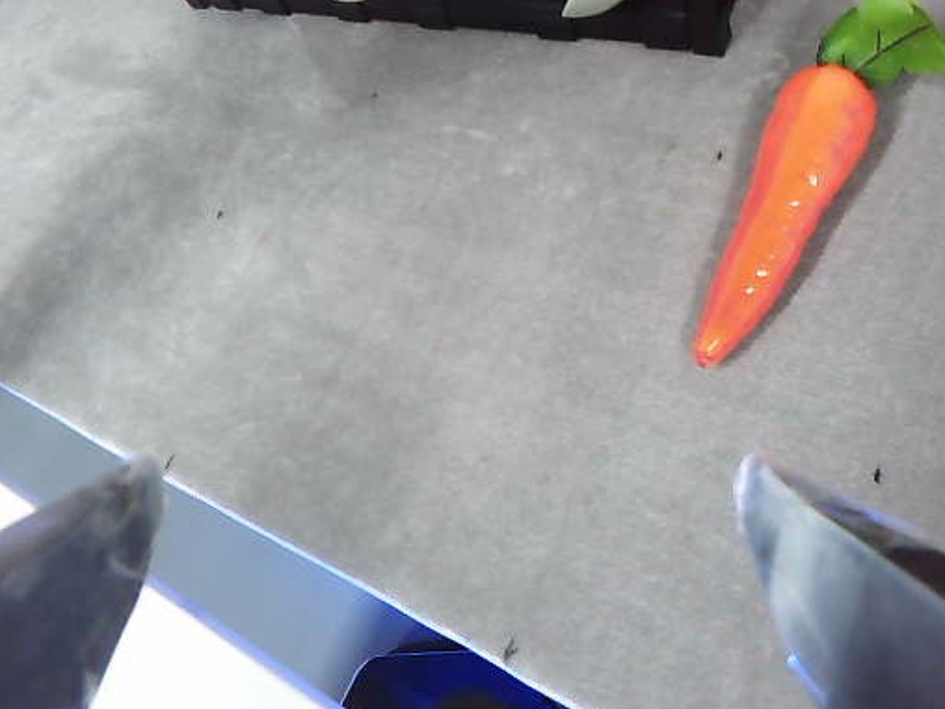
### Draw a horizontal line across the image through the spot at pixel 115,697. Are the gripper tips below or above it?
The gripper tips appear above the spot at pixel 115,697 in the image.

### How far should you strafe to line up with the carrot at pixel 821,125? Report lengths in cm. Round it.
Estimate: 15 centimeters right.

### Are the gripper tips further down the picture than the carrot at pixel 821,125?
Yes.

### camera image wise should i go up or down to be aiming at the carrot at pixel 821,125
Up.

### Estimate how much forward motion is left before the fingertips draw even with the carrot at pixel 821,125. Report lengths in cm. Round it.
25 centimeters forward.

